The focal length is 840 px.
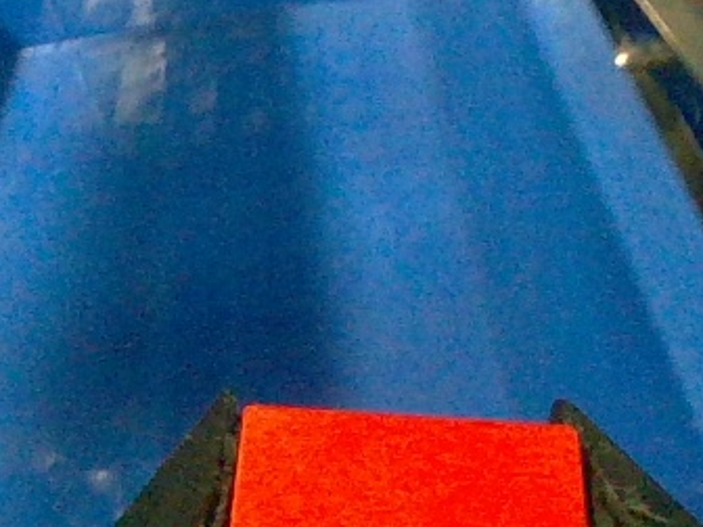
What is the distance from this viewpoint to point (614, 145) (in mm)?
191

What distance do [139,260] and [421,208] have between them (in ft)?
0.474

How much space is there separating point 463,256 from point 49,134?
0.265 m

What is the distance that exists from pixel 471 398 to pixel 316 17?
0.295 metres

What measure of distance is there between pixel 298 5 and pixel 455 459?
50.2 cm

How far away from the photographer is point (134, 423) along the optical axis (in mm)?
360

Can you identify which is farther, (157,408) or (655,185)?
(157,408)

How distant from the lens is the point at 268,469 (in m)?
0.080

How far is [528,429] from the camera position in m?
0.086

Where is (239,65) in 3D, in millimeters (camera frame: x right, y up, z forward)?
(-69, 122, 515)

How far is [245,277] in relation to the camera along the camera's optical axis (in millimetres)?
406

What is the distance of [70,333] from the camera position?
15.64 inches

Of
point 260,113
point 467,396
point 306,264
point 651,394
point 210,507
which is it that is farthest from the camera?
point 260,113

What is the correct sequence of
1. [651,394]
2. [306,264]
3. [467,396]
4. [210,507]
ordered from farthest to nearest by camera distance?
[306,264] > [467,396] > [651,394] > [210,507]

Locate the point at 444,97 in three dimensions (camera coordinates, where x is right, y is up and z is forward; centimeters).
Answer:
(4.8, 8.5, 42.9)

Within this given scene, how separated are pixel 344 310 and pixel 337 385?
1.55 inches

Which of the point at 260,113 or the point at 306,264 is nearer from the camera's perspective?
the point at 306,264

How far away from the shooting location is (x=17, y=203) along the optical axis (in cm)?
46.0

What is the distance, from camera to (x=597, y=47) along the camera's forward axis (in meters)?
0.214

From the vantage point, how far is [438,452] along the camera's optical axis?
8.2cm

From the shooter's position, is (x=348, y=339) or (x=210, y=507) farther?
(x=348, y=339)

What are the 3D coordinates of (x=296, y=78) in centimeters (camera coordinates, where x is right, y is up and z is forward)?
(-3.2, 11.1, 50.0)

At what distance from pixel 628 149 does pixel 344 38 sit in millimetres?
354
